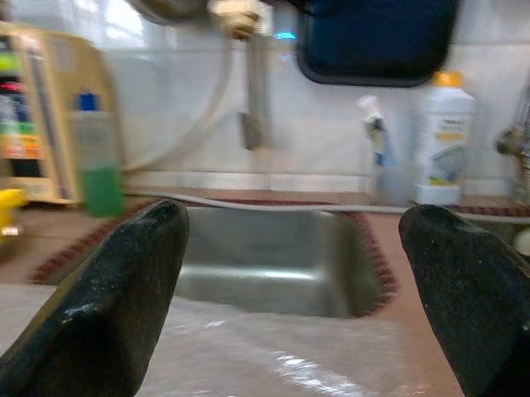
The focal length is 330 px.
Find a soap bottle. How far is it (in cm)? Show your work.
Location: (98, 163)
Opposite edges: (88, 92), (104, 215)
Size in pixels = √((104 - 88)² + (215 - 92)²) = 124 px
Actual size ≈ 19.7 cm
Depth = focal length × actual size / size in pixels = 330 × 19.7 / 124 = 52.4 cm
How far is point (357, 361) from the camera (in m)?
0.23
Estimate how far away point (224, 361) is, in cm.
22.5
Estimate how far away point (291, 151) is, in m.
0.66
